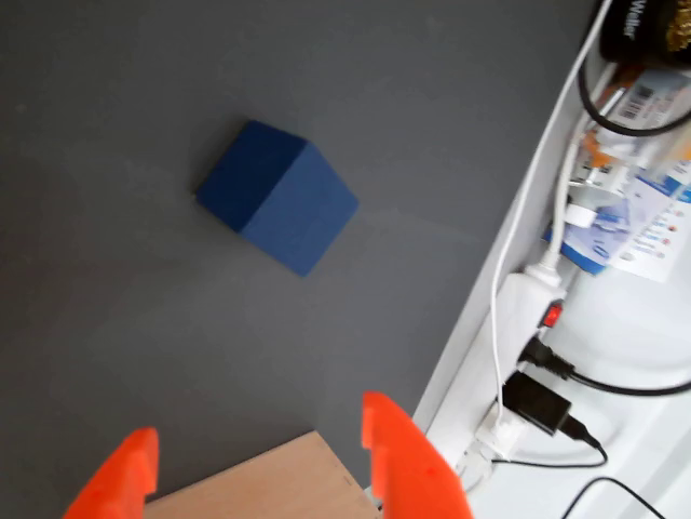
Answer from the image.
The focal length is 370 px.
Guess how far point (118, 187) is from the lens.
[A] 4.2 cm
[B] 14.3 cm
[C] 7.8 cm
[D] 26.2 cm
B
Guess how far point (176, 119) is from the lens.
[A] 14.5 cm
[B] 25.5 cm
A
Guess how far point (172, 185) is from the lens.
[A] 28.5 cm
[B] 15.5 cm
B
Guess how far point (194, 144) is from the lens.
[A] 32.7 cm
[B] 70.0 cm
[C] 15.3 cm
C
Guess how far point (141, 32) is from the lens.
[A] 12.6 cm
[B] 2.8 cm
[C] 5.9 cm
A
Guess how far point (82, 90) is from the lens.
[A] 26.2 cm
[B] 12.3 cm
B
